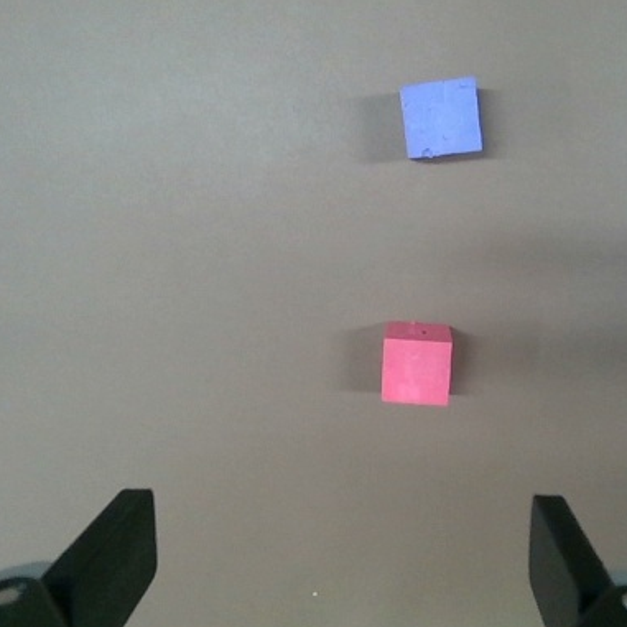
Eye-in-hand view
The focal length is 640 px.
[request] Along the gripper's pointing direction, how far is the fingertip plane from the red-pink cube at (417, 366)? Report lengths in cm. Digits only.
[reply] 39.8
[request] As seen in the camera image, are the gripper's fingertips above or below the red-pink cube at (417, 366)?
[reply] below
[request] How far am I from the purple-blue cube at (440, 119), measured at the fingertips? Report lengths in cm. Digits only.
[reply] 41.5
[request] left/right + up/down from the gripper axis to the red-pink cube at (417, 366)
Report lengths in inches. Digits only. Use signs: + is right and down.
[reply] (+1.5, +1.6)
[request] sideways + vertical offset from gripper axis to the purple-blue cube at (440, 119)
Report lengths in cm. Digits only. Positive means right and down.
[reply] (+5.6, -17.0)
